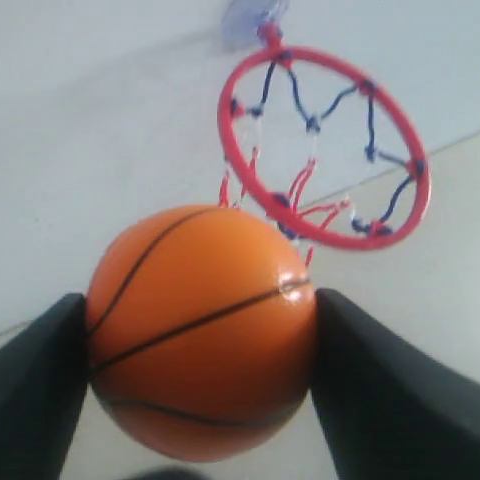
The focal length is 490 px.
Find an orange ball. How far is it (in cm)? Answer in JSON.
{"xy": [202, 312], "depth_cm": 9.8}
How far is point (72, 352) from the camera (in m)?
0.105
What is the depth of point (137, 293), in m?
0.101
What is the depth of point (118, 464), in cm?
32.0
